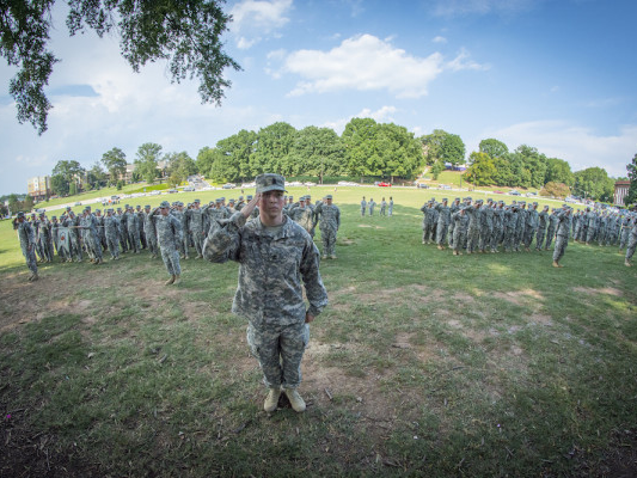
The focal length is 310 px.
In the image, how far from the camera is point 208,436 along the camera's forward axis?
3465 millimetres

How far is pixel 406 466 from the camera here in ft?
10.1

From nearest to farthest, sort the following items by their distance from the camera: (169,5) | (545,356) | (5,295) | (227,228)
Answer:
(227,228)
(545,356)
(169,5)
(5,295)

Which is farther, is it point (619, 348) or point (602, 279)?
point (602, 279)

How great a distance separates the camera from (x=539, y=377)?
4.55 meters

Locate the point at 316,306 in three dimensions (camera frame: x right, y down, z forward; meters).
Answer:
(-0.02, 0.77, 3.48)

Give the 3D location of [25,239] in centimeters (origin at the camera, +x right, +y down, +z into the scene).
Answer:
(-940, 2, 1002)

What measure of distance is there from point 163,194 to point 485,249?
59.8m

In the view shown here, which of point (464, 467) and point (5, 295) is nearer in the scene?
point (464, 467)

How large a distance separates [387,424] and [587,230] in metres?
20.9

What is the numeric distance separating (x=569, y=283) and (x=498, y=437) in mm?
8081

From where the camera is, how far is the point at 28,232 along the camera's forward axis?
1002 cm

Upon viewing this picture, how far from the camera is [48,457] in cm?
330

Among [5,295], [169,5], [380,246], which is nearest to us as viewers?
[169,5]

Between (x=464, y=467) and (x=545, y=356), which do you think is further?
(x=545, y=356)

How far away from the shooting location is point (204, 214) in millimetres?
13421

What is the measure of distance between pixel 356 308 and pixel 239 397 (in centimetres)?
351

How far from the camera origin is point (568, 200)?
67.5m

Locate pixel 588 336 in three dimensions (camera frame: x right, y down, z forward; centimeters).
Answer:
(522, 188, 582)

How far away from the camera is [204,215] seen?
13421mm

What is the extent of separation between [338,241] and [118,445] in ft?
42.7

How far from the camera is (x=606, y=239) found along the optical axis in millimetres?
17738

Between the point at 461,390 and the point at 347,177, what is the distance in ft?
239
